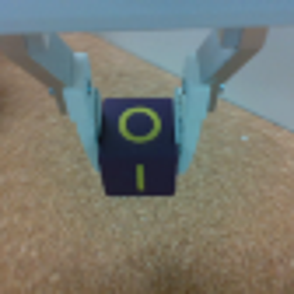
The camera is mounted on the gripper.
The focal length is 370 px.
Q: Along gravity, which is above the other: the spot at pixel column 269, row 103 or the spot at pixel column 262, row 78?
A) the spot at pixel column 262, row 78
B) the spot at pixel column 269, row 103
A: A
